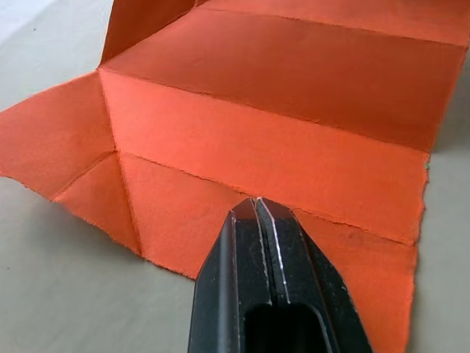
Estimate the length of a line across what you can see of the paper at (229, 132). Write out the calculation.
True size ≈ 15.3 cm
Opposite edges: (41, 93), (426, 173)
Size in pixels = √((426 - 41)² + (173 - 93)²) = 393 px
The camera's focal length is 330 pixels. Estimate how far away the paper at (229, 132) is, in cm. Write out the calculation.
Distance from the camera = focal length × true size / size in pixels = 330 × 15.3 / 393 = 12.8 cm
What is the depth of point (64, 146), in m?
0.116
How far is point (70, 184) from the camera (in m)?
0.107
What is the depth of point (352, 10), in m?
0.163
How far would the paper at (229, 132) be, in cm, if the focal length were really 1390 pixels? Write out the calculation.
Distance from the camera = focal length × true size / size in pixels = 1390 × 15.3 / 393 = 54.1 cm
